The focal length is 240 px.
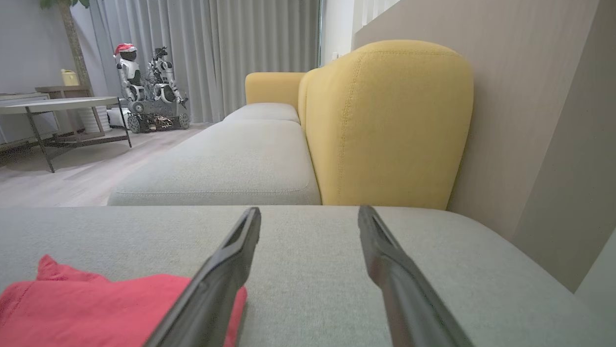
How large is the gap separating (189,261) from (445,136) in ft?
1.767

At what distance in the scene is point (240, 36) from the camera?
337.9 cm

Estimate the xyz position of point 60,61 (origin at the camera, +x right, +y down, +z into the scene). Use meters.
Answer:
(-2.766, -1.256, 2.655)

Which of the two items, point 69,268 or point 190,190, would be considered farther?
point 190,190

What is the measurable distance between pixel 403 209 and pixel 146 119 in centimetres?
332.5

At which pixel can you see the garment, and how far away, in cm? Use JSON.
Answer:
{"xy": [88, 313], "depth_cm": 18.2}

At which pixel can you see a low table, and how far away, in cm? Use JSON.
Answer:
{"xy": [50, 109], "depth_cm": 156.0}

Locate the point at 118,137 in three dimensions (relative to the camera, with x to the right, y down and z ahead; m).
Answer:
(-1.723, -0.325, 2.185)

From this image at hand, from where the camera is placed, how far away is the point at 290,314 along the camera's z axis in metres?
0.225

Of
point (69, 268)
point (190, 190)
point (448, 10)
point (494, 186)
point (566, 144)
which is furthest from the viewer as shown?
point (448, 10)

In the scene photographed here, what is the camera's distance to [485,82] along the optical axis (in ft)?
1.759

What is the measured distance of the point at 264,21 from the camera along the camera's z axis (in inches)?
131.79

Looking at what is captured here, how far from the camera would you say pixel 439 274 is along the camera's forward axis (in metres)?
0.288

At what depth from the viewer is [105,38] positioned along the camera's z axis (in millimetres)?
3224

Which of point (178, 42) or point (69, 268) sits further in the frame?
point (178, 42)

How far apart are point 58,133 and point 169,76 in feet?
4.313

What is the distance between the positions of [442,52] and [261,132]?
80.7 centimetres

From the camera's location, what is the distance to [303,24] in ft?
11.137

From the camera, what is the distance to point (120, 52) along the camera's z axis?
3030 millimetres
